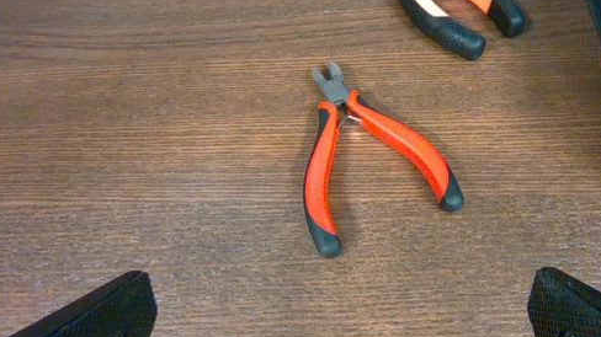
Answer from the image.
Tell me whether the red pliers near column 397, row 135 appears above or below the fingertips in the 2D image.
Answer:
above
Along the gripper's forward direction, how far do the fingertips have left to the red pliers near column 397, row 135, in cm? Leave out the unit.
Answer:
11.4
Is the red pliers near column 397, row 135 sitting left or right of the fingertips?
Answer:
right
